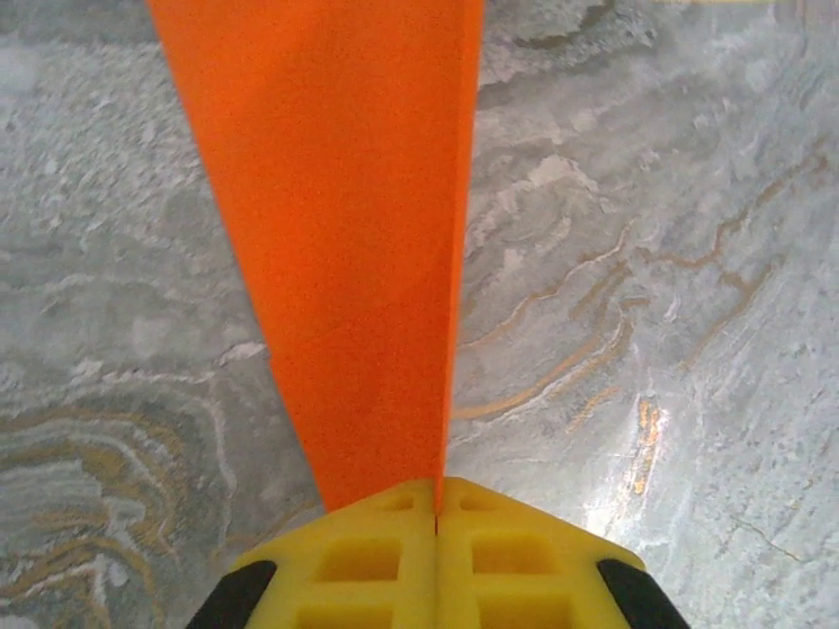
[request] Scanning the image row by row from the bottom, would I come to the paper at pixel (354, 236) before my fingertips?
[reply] no
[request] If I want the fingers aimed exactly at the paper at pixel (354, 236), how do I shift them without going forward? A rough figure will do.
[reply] left: 19 mm / up: 35 mm
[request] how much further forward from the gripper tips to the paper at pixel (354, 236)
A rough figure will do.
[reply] ~51 mm
